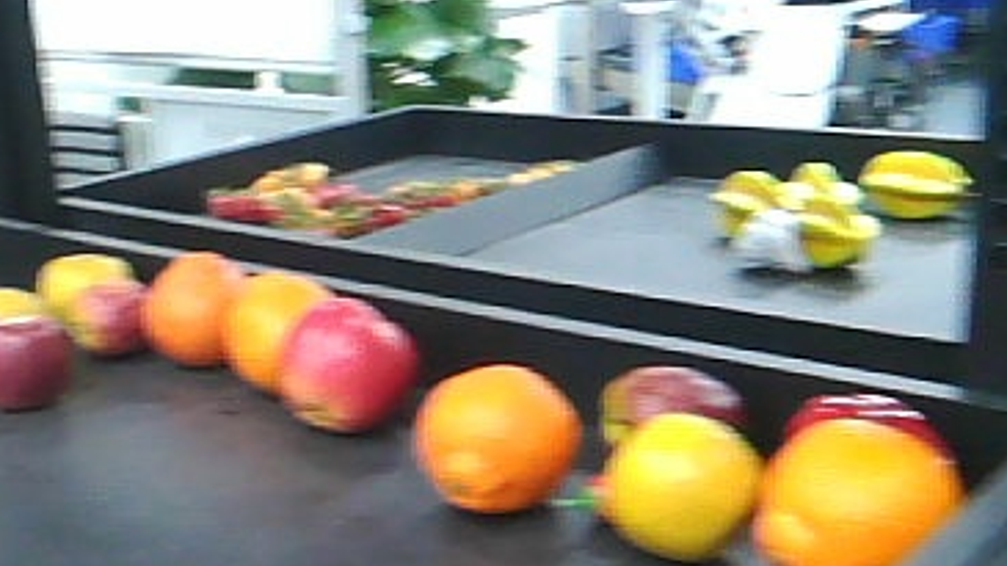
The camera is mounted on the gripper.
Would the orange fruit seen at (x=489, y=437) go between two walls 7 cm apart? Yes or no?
no

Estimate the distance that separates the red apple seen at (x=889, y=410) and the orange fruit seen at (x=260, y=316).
46.1 cm

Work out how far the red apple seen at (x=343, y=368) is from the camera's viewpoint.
95.7 cm

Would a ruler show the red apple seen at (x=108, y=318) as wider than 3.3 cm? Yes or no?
yes

